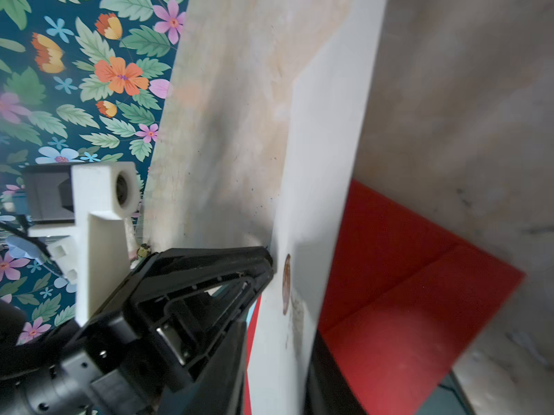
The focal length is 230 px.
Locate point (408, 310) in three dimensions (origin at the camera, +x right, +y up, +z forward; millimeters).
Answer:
(55, -40, 103)

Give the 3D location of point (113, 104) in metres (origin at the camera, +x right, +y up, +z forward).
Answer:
(-0.343, 0.202, 0.462)

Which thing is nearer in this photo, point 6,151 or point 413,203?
point 413,203

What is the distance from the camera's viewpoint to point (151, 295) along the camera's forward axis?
12.7 cm

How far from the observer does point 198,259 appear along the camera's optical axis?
15.4 cm

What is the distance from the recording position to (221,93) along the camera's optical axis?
0.25 meters

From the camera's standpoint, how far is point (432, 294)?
9.6 cm

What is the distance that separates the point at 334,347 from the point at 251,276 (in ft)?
0.20

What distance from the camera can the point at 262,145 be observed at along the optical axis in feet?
0.61

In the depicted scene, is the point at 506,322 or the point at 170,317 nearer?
the point at 506,322

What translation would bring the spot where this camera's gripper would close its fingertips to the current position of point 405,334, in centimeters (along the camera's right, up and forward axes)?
(5.9, -0.2, 0.8)

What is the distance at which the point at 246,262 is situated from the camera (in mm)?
148

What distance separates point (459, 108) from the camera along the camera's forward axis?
0.291 feet

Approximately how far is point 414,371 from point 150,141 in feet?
2.10

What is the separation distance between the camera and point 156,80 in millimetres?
448

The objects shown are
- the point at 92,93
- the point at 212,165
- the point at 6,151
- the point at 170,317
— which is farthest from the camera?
the point at 6,151

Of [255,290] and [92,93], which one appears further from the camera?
[92,93]

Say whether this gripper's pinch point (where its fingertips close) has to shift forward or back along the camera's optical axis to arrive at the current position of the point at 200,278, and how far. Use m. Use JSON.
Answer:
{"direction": "forward", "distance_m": 0.043}

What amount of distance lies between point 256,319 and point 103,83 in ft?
1.67

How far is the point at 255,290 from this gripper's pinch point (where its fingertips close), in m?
0.06

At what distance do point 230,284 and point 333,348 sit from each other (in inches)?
2.86

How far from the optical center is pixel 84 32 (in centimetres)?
35.1

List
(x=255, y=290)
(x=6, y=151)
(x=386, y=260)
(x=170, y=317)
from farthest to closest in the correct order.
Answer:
(x=6, y=151), (x=255, y=290), (x=170, y=317), (x=386, y=260)

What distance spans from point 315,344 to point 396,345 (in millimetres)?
52

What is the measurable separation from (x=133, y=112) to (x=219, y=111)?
361 millimetres

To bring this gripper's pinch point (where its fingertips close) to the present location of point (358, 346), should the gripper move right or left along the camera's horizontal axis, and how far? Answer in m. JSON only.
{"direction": "right", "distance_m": 0.045}

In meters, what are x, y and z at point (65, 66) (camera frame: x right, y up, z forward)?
(-0.372, 0.231, 0.382)
